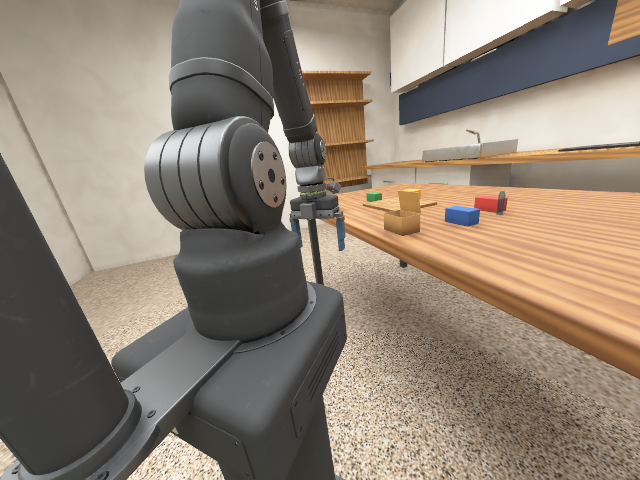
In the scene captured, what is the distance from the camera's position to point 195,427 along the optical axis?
20.6 cm

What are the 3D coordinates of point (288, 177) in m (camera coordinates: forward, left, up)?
(3.710, 0.512, 1.016)

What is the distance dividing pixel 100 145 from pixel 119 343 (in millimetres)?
2594

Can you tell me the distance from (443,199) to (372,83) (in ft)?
11.660

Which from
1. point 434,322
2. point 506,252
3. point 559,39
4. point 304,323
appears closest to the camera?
point 304,323

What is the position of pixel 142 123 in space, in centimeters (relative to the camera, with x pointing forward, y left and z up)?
(290.2, 225.6, 148.1)

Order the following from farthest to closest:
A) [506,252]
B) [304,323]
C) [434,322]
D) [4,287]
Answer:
[434,322] > [506,252] > [304,323] > [4,287]

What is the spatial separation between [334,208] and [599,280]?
49.1 centimetres

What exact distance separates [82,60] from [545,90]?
487.2 cm

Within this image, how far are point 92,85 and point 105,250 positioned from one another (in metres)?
2.011

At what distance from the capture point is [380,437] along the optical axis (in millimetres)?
885

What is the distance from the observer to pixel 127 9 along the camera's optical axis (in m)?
2.601

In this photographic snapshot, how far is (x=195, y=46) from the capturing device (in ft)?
0.710

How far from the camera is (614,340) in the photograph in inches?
11.42

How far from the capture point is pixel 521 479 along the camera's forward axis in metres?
0.730

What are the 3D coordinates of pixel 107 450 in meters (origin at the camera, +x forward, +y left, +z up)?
(0.150, 0.139, -0.138)

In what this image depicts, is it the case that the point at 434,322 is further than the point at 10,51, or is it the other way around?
the point at 10,51

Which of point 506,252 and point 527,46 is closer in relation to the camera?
point 506,252

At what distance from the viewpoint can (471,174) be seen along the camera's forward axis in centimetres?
226.5

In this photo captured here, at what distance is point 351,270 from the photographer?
2.257 meters

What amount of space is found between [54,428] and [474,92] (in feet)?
11.736

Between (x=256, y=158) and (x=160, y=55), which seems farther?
(x=160, y=55)

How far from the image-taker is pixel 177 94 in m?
0.223
